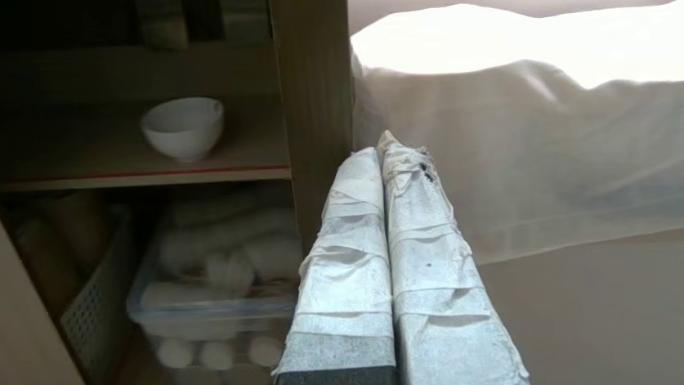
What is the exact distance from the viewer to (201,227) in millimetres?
978

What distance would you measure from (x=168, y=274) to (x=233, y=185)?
9.42 inches

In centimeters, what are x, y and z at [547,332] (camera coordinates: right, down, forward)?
(30.4, 20.8, 78.0)

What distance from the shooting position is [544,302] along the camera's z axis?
2.435 feet

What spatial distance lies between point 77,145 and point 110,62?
0.179 meters

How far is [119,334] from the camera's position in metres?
1.011

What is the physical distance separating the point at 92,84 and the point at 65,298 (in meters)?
0.379

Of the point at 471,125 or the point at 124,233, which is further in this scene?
the point at 124,233

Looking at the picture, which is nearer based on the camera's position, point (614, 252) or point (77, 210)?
point (614, 252)

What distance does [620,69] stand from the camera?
0.635 metres

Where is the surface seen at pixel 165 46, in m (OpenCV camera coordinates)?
(-0.307, -0.254, 0.904)

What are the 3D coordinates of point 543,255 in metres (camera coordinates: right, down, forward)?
(0.265, 0.083, 0.695)

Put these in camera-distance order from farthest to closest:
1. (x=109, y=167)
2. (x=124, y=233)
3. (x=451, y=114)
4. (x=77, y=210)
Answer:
(x=124, y=233)
(x=77, y=210)
(x=109, y=167)
(x=451, y=114)

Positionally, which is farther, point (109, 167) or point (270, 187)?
point (270, 187)

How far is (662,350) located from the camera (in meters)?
0.803

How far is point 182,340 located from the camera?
0.853 m

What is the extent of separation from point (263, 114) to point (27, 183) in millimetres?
364

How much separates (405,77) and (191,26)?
0.450 m

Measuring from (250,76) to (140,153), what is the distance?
0.250 meters

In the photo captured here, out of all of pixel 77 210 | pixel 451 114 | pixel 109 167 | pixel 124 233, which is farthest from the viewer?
pixel 124 233

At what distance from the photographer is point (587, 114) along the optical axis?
63.4 cm

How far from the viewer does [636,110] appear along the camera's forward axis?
25.00 inches

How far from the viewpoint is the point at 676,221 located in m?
0.689
